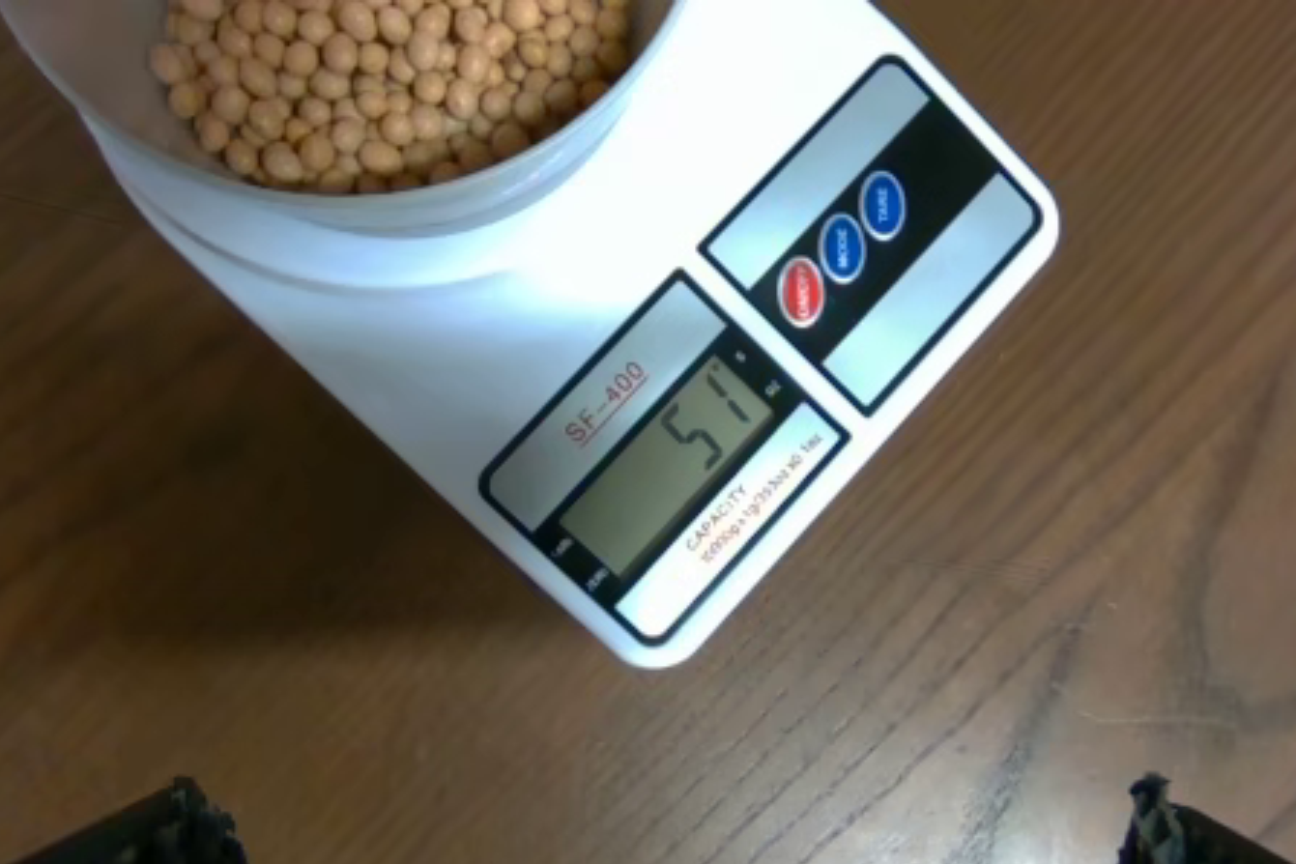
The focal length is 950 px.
Does the display measure narrower than 30mm?
Answer: Yep
The spot occupied by the display at pixel column 714, row 418 is where the scale at pixel column 636, row 360 needs to end up; what move in the camera's left/right, up/down and forward/back directions gets it there? Give it in mm.
Answer: 18mm right, then 13mm down, then 3mm forward
